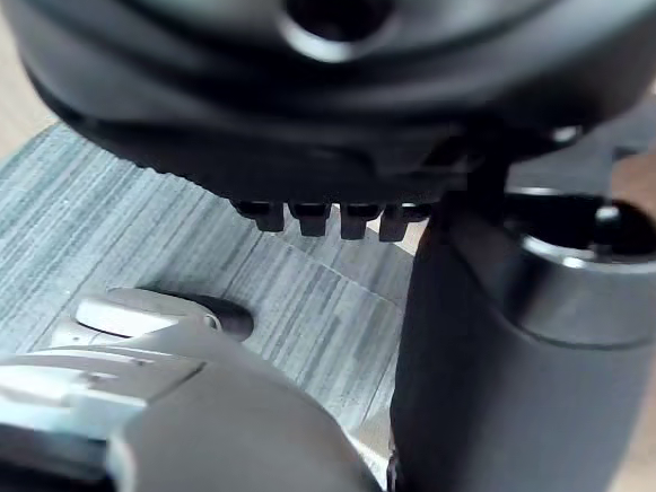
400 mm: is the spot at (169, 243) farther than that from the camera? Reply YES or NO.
YES.
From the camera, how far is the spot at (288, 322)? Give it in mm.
553 mm.
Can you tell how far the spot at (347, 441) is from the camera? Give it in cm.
10.6 cm.
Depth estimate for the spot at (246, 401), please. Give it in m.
0.121 m.
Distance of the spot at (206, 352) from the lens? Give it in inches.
6.3 in.
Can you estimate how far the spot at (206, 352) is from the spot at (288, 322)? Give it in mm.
400 mm.
